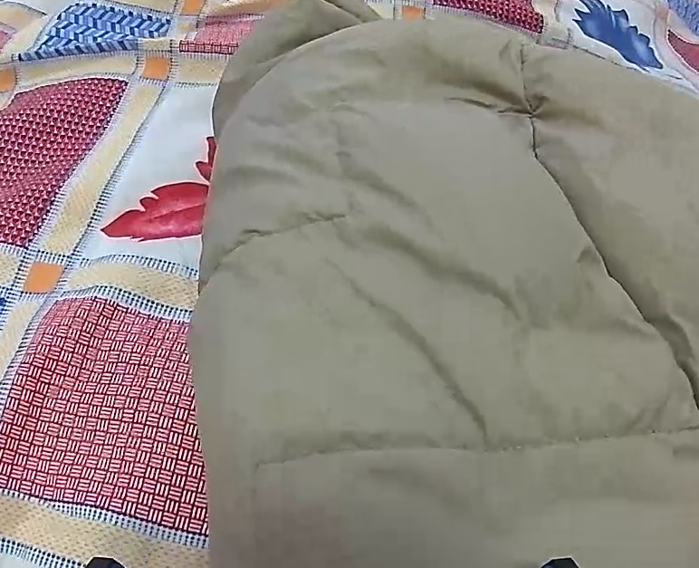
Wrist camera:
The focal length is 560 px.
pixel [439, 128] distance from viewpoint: 176 millimetres.
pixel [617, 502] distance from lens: 116 millimetres.
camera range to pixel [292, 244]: 160 millimetres.
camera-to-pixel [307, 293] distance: 150 millimetres.
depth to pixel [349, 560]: 112 millimetres.
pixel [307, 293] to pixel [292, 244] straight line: 17 millimetres.
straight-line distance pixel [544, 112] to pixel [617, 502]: 129 millimetres.
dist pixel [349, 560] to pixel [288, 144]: 130 millimetres.
